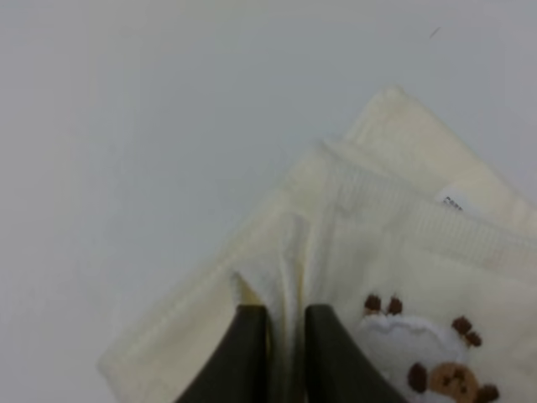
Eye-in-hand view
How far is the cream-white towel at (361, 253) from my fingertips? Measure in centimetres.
5.5
